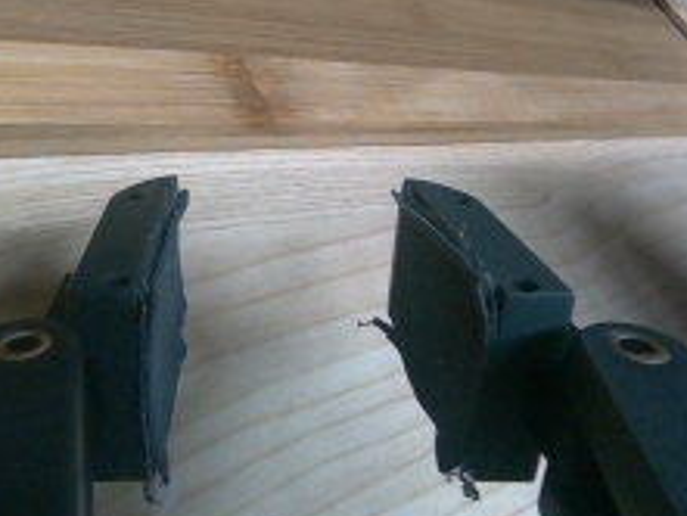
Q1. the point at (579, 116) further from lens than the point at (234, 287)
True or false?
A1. true

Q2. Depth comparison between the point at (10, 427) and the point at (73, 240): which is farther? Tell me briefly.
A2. Farther: the point at (73, 240)

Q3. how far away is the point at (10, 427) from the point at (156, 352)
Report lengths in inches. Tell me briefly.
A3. Approximately 0.9 in.

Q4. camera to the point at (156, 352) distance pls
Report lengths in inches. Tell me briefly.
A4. About 3.0 in from the camera.

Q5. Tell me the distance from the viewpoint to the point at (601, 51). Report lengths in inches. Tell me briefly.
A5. Depth: 11.3 in.

